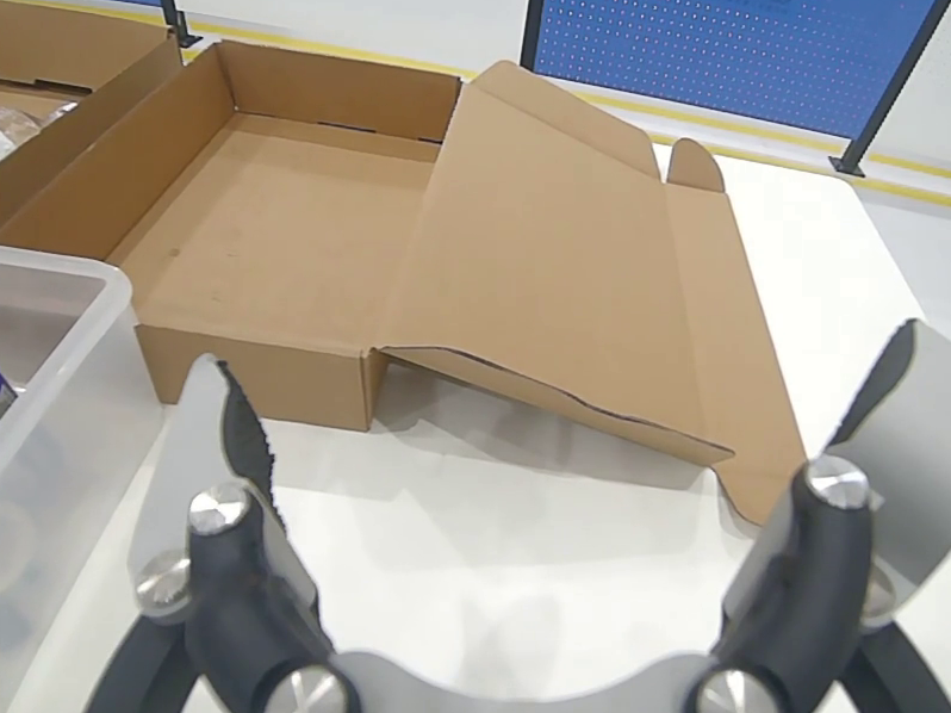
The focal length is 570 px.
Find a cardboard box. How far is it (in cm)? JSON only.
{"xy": [288, 216], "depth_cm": 43.1}
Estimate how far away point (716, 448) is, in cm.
29.1
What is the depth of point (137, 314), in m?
0.35
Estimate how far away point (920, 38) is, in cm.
216.3
